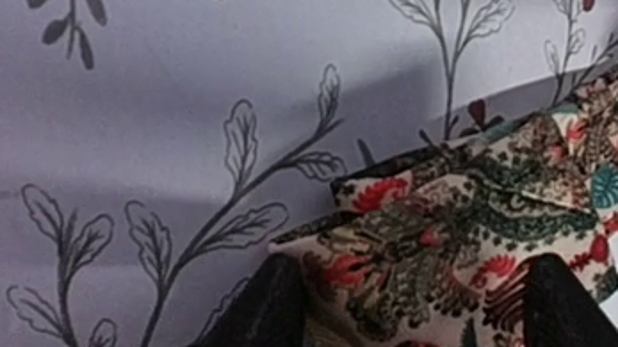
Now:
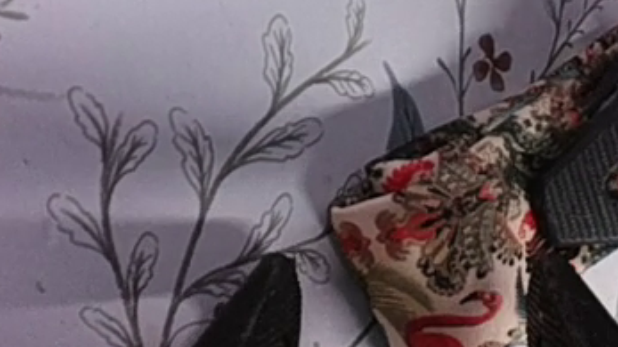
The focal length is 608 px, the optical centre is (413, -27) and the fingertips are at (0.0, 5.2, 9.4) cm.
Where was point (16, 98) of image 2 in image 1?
out of view
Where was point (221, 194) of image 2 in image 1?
[180, 282]
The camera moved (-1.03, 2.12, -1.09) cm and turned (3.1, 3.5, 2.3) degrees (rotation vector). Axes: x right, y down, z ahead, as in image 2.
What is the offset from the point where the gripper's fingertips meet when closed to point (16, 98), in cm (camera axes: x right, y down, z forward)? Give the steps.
Match in image 1: out of view, so can't triangulate
Depth ≈ 7.4 cm
Right of the camera ≈ -5.8 cm
Down from the camera ≈ 1.8 cm
Offset = (right, down, depth) - fingertips = (-5.8, 1.8, 7.4) - (0.0, 5.2, 9.4) = (-5.8, -3.4, -2.0) cm
Between the fingers? no
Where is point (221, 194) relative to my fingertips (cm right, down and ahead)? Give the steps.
Match in image 1: (180, 282)
Lens distortion: too large to triangulate
Depth ≈ 9.3 cm
Right of the camera ≈ -3.2 cm
Down from the camera ≈ 3.7 cm
Offset = (right, down, depth) - fingertips = (-3.2, 3.7, 9.3) - (0.0, 5.2, 9.4) = (-3.2, -1.5, -0.1) cm
Between the fingers? maybe
